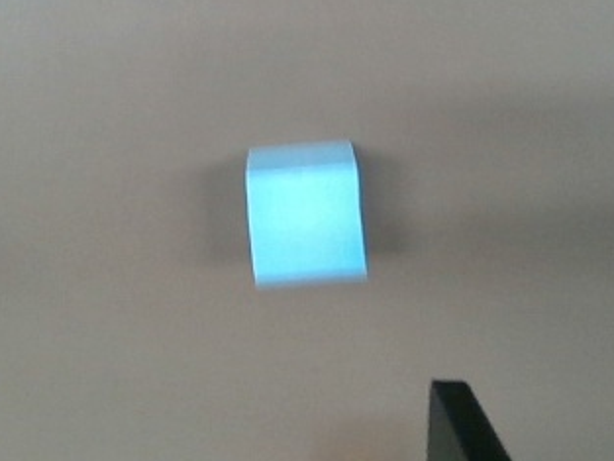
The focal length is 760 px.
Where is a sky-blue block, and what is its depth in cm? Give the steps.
Pixel: (305, 214)
Endpoints: (250, 218), (359, 209)
Size in pixels = √((359 - 250)² + (218 - 209)²) = 109 px
Physical size ≈ 5.9 cm
Depth = focal length · physical size / size in pixels = 760 · 5.9 / 109 = 41.1 cm
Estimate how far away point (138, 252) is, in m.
0.480
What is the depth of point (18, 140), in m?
0.470
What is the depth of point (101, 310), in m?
0.488
